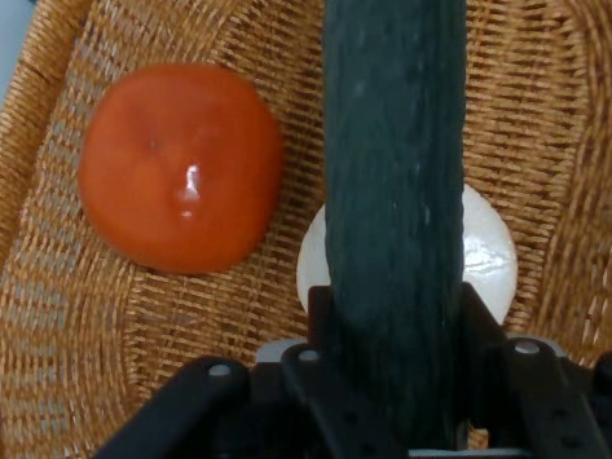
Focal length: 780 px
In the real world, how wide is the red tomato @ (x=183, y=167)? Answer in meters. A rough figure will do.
About 0.08 meters.
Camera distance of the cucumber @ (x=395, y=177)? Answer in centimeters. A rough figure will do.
About 16 centimeters.
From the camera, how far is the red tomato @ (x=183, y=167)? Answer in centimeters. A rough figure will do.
About 30 centimeters.
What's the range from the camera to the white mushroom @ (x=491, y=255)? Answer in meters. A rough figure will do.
About 0.28 meters.
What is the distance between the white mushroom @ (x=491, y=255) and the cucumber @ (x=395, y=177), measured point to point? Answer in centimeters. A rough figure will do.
About 13 centimeters.
